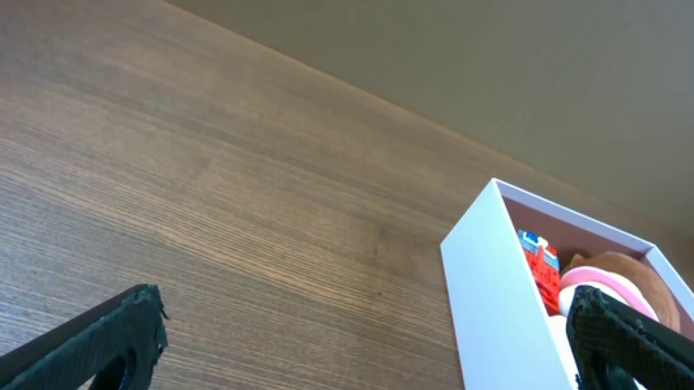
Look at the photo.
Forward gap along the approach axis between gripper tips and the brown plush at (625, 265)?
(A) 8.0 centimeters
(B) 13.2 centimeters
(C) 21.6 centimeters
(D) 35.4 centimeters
C
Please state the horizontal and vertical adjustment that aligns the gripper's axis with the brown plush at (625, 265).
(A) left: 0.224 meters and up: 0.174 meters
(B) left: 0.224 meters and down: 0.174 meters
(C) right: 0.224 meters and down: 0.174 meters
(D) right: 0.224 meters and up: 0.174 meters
C
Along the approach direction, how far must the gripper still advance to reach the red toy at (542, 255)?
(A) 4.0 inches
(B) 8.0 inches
B
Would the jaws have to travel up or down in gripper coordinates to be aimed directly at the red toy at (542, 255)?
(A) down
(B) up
A
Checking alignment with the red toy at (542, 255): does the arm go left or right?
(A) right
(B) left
A
